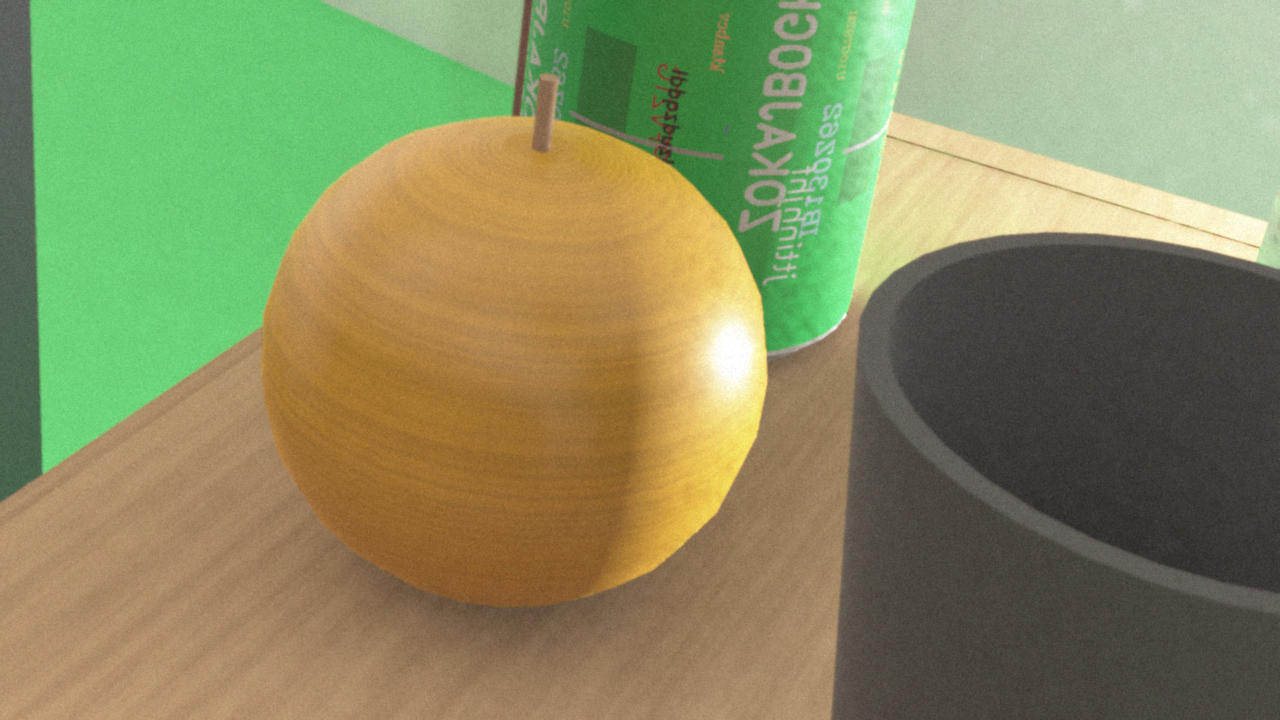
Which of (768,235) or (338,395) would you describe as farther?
(768,235)

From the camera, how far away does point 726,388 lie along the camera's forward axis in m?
0.252

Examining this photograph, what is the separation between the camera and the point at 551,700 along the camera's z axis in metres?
0.260

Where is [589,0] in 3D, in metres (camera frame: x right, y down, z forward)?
(-0.008, -0.059, 0.314)

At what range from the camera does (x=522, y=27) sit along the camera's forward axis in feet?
8.992

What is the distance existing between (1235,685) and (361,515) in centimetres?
12.4

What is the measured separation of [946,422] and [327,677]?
0.094 metres

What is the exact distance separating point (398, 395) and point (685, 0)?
0.320 feet

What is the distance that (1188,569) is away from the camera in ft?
0.743

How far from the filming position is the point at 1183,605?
0.520 ft

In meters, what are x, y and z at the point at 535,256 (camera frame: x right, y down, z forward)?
(-0.013, -0.013, 0.240)

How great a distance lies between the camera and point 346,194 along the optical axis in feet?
0.838

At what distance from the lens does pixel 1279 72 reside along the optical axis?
2.805 m

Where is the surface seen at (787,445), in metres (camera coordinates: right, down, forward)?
(0.025, 0.014, 0.324)

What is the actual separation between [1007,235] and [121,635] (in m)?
0.131

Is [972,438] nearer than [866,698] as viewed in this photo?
No

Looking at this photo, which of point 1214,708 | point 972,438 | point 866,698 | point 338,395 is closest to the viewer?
point 1214,708

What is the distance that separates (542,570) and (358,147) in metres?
3.234

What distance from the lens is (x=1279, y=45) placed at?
109.92 inches

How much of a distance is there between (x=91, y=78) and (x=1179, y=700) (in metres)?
3.562

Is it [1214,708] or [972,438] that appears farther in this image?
[972,438]

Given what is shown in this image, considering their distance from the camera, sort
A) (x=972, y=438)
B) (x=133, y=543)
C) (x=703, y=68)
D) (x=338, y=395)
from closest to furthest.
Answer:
(x=972, y=438), (x=338, y=395), (x=133, y=543), (x=703, y=68)

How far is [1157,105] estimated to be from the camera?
2939 millimetres
